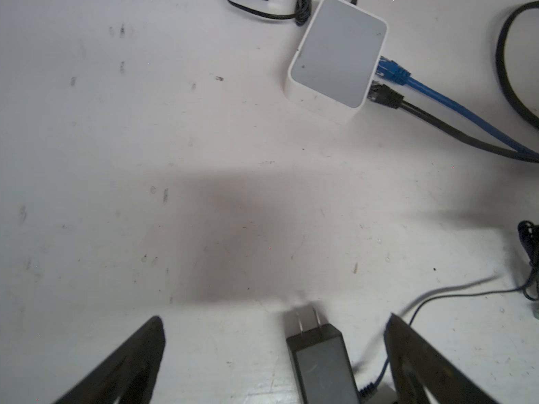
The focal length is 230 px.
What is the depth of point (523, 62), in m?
0.26
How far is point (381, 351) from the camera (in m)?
0.17
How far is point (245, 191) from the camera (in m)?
0.19
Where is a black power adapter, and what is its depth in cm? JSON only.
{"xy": [318, 350], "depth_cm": 14.2}
